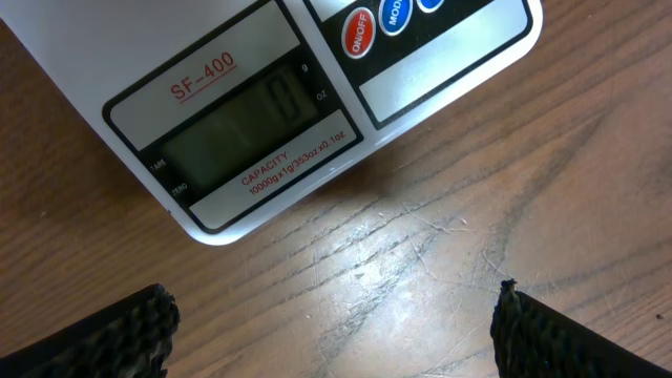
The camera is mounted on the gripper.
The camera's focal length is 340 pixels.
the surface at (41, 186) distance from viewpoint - 5.2 inches.
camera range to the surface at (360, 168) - 5.6 inches.
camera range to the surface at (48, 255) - 5.4 inches.
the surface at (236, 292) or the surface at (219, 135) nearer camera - The surface at (219, 135).
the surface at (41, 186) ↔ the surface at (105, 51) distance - 2.6 inches.
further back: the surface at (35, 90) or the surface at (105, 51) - The surface at (35, 90).
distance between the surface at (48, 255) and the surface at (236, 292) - 3.0 inches.
